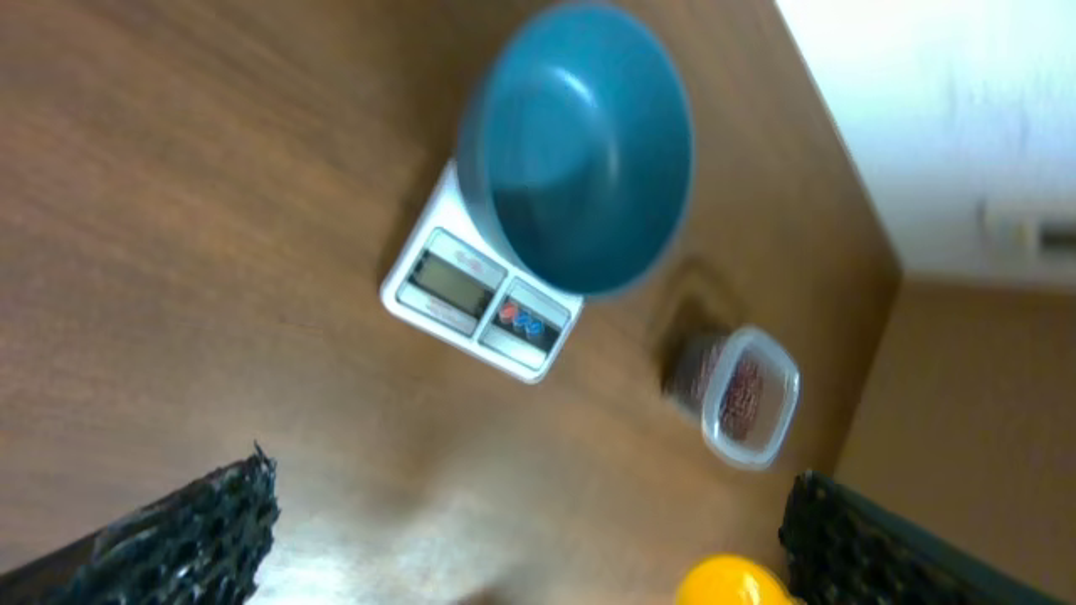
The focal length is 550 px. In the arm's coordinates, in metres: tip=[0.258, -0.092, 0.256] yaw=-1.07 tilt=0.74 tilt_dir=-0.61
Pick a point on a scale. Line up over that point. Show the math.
Scale: at (473, 299)
Spot straight below the gripper: (232, 303)
Gap right in the picture: about 0.147 m
Gap up in the picture: about -0.007 m
Picture right, in the arm's axes = (cos(yaw), sin(yaw)) = (cos(-1.07), sin(-1.07)) = (0.480, -0.877)
Picture up, in the arm's axes = (-sin(yaw), cos(yaw)) = (0.877, 0.480)
Move = gap right * picture right + gap up * picture up = 0.147 * (0.480, -0.877) + (-0.007) * (0.877, 0.480) = (0.064, -0.132) m
Target = tip + move = (0.258, -0.092) + (0.064, -0.132) = (0.322, -0.224) m
Distance to move = sqrt(0.064^2 + (-0.132)^2) = 0.147 m
Already lined up (within 0.02 m)? 0.147 >= 0.02, so no
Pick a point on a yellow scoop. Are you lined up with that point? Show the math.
Yellow scoop: at (727, 580)
Spot straight below the gripper: (232, 303)
Gap right in the picture: about 0.231 m
Gap up in the picture: about -0.172 m
Picture right, in the arm's axes = (cos(yaw), sin(yaw)) = (cos(-1.07), sin(-1.07)) = (0.480, -0.877)
Picture up, in the arm's axes = (-sin(yaw), cos(yaw)) = (0.877, 0.480)
Move = gap right * picture right + gap up * picture up = 0.231 * (0.480, -0.877) + (-0.172) * (0.877, 0.480) = (-0.040, -0.285) m
Target = tip + move = (0.258, -0.092) + (-0.040, -0.285) = (0.218, -0.377) m
Distance to move = sqrt((-0.040)^2 + (-0.285)^2) = 0.288 m
Lined up (within 0.02 m)? 0.288 >= 0.02, so no
